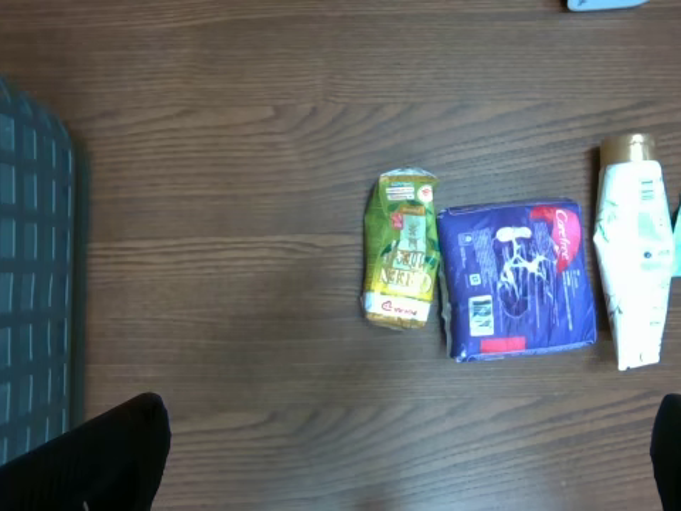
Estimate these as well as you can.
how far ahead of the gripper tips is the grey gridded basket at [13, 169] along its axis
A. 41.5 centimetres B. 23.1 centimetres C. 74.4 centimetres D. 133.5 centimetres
B
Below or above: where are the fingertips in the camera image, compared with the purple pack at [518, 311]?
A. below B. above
A
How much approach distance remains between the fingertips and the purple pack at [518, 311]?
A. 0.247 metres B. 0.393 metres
A
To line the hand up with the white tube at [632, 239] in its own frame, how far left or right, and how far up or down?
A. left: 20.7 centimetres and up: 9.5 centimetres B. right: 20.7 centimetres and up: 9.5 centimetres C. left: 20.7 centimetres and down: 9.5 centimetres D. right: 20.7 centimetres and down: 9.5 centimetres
D
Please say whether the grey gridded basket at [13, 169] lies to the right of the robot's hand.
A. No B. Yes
A
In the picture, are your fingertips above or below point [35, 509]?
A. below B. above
B
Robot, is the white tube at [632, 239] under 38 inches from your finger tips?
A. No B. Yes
B
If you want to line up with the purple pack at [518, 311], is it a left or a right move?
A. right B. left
A
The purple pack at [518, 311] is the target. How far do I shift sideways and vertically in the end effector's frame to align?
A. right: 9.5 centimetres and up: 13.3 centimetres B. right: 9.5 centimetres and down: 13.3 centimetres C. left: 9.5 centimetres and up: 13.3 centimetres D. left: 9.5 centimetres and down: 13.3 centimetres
B
